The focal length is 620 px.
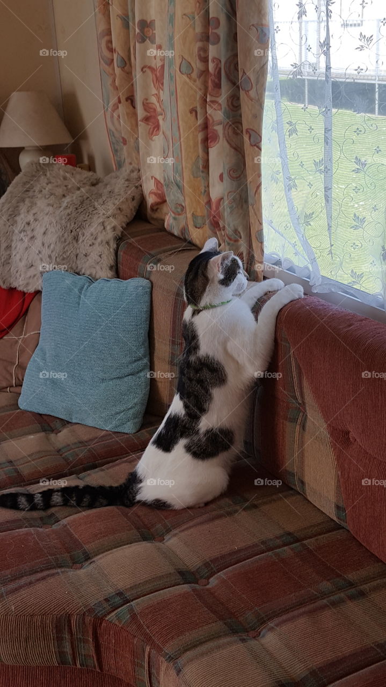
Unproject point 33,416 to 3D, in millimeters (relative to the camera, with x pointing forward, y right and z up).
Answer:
(2184, -564, -258)

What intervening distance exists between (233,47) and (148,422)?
1206 millimetres

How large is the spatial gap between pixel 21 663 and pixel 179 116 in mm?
1635

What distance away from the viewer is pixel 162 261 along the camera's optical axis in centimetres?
213

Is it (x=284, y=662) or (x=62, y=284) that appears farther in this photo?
(x=62, y=284)

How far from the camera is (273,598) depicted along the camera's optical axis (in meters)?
1.32

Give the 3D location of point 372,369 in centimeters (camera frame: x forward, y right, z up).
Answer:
(132, 38, -6)

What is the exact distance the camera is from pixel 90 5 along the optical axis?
112 inches

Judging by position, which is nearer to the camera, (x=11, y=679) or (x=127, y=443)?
(x=11, y=679)

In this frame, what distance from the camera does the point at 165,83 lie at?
214 centimetres

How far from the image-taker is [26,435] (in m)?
2.08

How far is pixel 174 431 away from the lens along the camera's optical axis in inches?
66.9

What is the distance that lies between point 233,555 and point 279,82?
125 cm

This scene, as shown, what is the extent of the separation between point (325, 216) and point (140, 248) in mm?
806

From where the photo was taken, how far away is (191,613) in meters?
1.29

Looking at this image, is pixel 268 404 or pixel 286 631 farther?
pixel 268 404

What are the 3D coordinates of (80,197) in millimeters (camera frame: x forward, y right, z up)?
(2496, -454, 587)

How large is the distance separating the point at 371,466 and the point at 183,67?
1350 mm

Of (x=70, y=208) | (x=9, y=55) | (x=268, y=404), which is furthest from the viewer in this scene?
(x=9, y=55)

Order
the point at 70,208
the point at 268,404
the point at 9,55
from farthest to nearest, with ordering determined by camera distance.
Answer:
the point at 9,55, the point at 70,208, the point at 268,404

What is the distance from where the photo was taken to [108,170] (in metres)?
3.15

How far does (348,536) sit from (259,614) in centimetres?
33

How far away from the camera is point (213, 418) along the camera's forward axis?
5.49 ft
